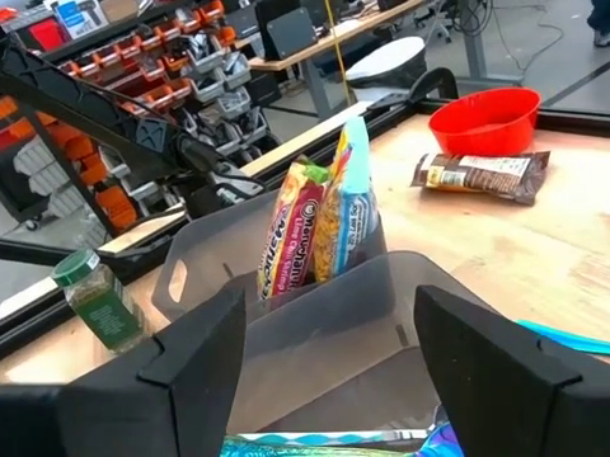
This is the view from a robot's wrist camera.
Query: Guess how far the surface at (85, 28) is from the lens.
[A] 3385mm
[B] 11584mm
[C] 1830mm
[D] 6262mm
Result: C
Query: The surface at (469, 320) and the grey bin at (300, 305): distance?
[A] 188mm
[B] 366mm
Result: A
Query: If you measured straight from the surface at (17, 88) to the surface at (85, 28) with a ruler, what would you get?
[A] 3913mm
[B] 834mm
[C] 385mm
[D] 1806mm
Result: D
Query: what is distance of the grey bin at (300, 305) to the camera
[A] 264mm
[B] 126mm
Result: A
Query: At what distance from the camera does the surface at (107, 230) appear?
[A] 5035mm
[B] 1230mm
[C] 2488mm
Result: C
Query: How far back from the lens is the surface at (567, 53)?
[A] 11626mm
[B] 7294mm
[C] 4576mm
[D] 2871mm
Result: D
